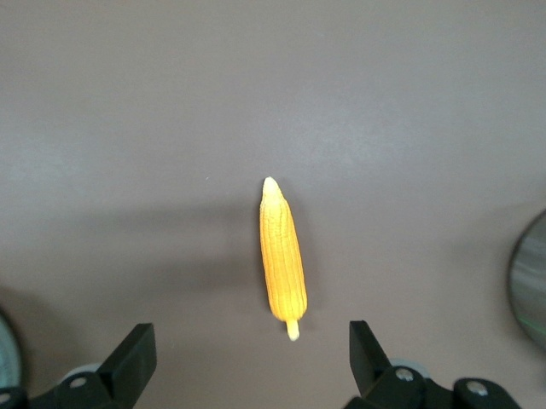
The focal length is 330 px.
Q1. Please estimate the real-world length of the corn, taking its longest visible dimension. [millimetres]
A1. Looks like 214 millimeters.

